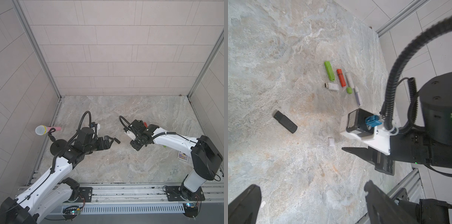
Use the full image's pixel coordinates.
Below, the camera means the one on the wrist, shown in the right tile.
Input: What's the distance from my viewpoint to the point at [286, 83] in inches? Leave out the unit.
Output: 10.3
Input: What's the distance from my viewpoint to the closed black drive at pixel [285, 121] in inches? Leave out the unit.
Output: 9.2
Input: What's the distance from my viewpoint to the table at pixel [311, 160] in inches? Leave out the unit.
Output: 10.5
Input: What's the distance from my viewpoint to the green drive at pixel [329, 70] in inches? Leave out the unit.
Output: 14.7
Input: What's the distance from my viewpoint to the loose green cap at pixel [349, 89] in inches? Leave out the unit.
Output: 16.7
Input: What's the distance from my viewpoint to the point at [279, 48] in inches? Leave out the unit.
Output: 10.4
